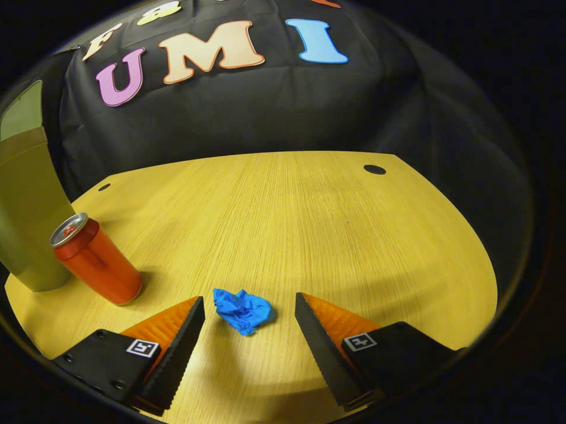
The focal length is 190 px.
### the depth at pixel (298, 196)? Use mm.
325

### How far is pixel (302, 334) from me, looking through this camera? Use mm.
131

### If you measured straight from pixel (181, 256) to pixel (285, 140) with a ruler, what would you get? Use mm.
566

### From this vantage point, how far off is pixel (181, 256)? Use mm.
206

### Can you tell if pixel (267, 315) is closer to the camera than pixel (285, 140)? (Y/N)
Y

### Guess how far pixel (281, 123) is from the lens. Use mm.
598

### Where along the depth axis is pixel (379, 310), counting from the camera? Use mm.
147

